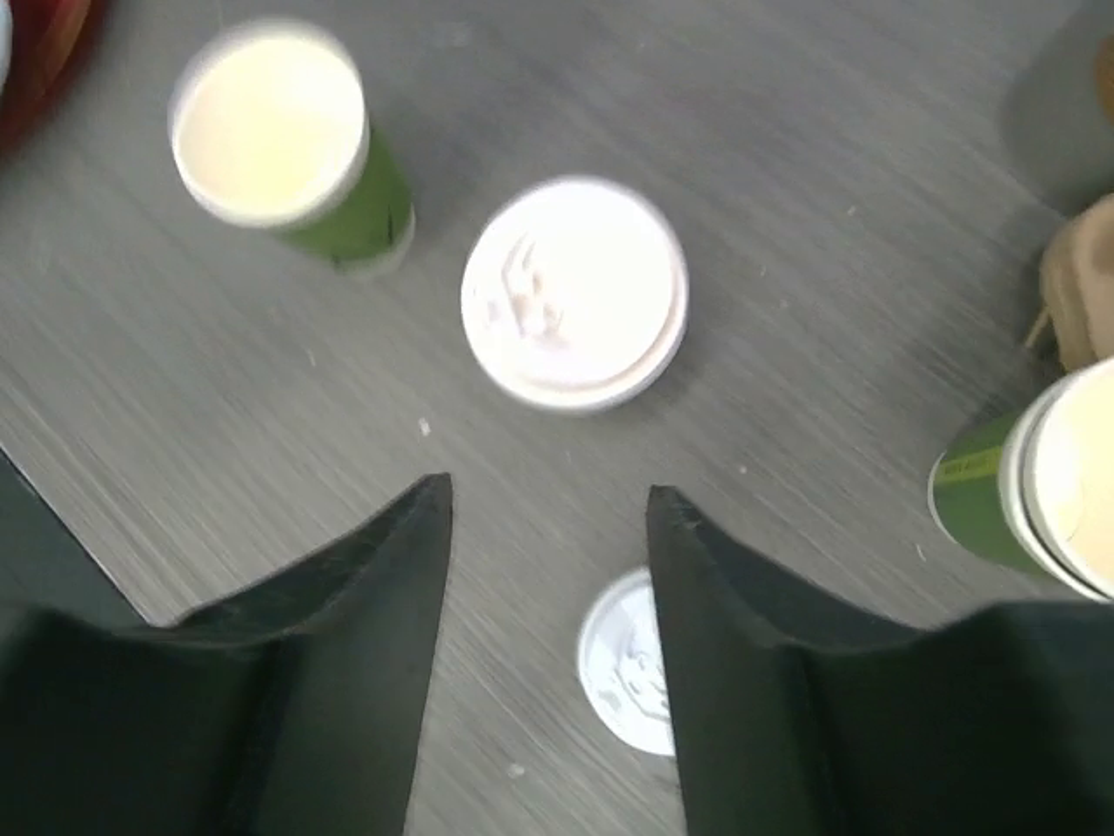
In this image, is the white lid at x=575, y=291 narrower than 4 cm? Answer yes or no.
No
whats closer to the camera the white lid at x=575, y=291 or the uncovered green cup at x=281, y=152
The white lid
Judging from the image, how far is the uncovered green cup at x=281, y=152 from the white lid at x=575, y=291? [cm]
Roughly 14.8 cm
